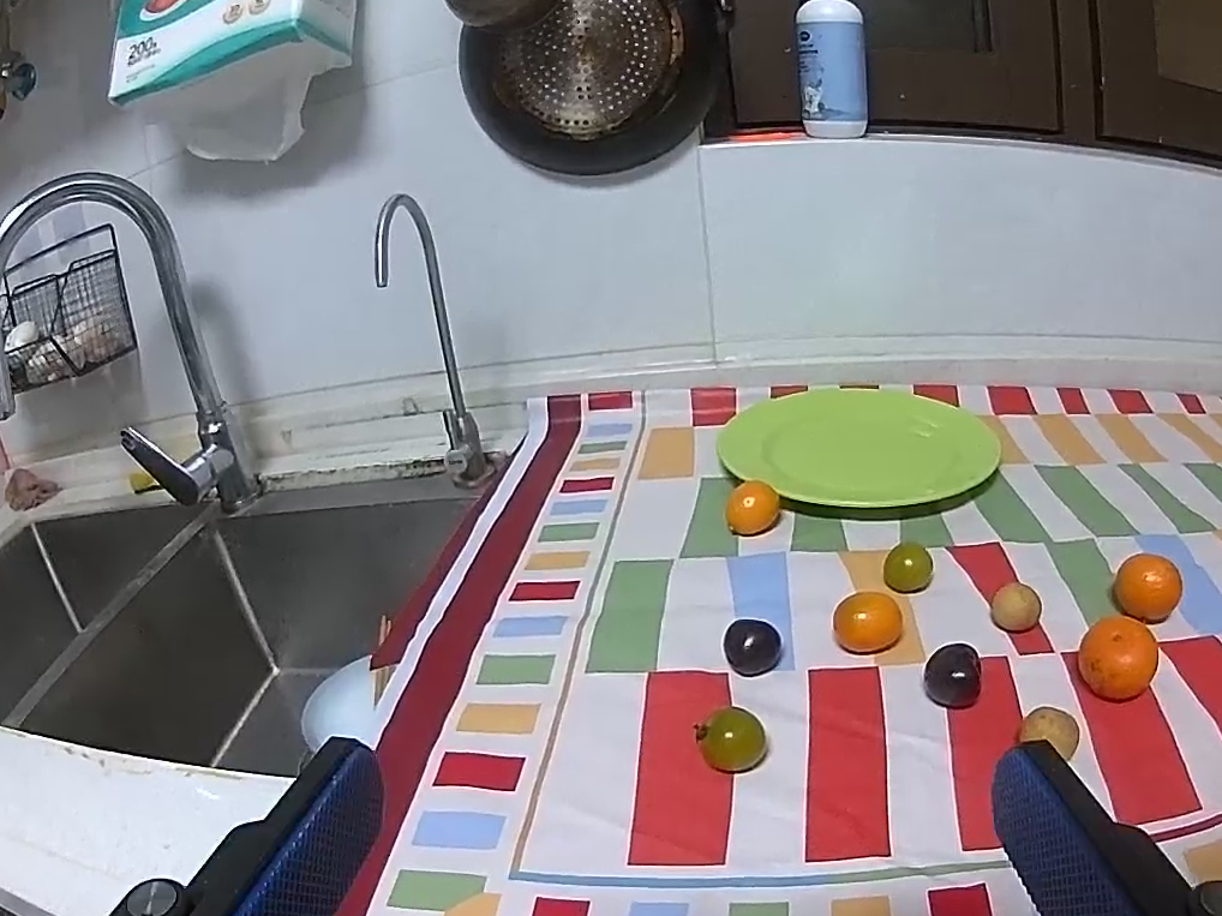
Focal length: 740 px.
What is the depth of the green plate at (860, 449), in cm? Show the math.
Real size ≈ 21.7 cm
Opposite edges: (718, 443), (1000, 454)
Size in the image = √((1000 − 718)² + (454 − 443)²) = 282 px
Depth = focal length × real size / size in the image = 740 × 21.7 / 282 = 56.9 cm
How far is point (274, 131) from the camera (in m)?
0.515
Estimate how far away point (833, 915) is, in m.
0.240
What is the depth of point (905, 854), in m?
0.259
